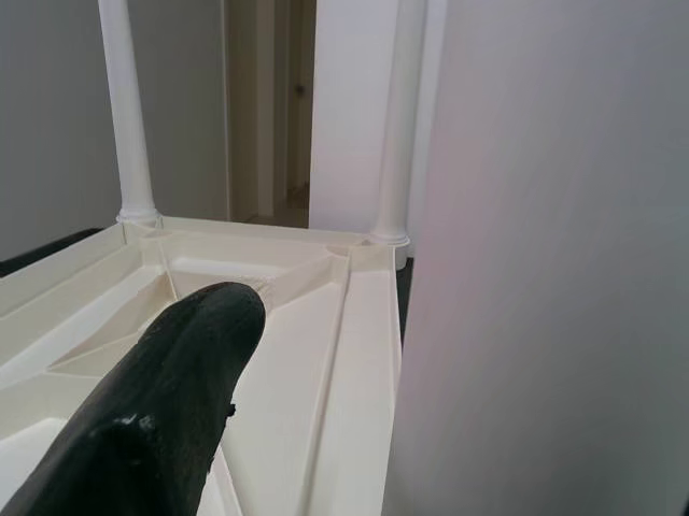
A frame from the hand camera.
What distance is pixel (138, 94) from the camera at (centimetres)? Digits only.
49.2
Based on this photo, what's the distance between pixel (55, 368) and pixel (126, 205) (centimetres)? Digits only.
30.2
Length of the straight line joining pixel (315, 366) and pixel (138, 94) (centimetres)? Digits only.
37.8
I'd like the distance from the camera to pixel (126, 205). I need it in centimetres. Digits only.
51.7
